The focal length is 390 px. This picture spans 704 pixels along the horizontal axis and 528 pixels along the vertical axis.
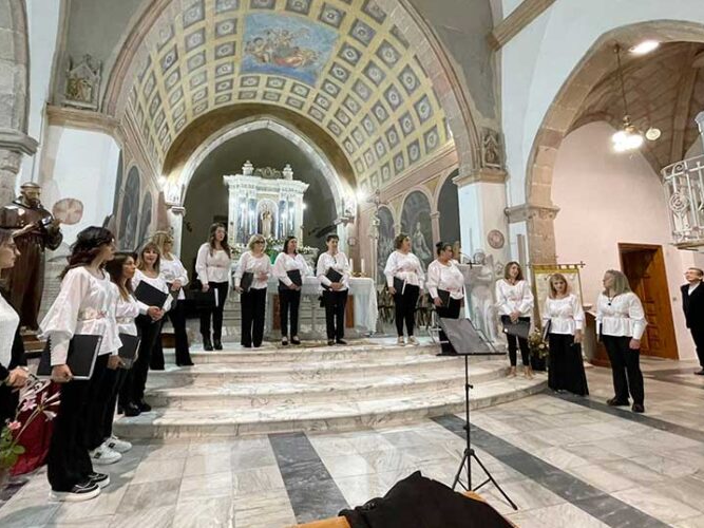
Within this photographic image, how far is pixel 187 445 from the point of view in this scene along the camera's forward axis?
2998mm

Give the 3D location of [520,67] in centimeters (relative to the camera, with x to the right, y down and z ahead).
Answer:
(328, -385, 769)

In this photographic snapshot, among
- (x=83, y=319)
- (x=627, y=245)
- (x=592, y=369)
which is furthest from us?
(x=627, y=245)

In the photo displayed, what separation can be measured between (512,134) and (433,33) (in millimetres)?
2577

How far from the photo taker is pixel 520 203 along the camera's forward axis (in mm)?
7370

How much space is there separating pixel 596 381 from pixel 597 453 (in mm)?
3314

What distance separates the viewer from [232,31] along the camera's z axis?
920 centimetres

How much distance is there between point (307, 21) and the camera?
30.3 feet

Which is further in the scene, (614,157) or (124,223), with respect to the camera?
(614,157)

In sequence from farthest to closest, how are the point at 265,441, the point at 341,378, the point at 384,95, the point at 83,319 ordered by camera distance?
the point at 384,95, the point at 341,378, the point at 265,441, the point at 83,319

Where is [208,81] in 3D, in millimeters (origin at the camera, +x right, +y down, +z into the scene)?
(-4030, -5089, 10595)

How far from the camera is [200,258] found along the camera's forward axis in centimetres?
473

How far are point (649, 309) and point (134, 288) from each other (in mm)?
10270

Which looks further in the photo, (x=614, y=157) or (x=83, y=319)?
(x=614, y=157)

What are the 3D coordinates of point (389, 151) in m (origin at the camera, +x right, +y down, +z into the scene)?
(1.13, -3.43, 11.83)

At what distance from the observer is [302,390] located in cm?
384

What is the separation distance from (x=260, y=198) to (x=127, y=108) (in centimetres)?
702

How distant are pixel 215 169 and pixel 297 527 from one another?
630 inches

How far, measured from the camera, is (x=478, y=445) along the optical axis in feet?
9.91

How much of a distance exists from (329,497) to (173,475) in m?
1.06

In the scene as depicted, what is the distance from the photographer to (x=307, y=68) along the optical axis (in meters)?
11.0

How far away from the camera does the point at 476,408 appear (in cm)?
407
